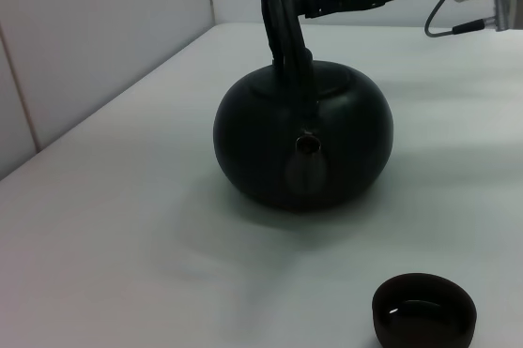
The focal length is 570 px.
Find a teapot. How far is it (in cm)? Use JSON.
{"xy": [301, 144], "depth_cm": 36.2}
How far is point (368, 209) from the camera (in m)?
0.418
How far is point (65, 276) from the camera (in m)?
0.376
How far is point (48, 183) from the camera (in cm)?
48.0
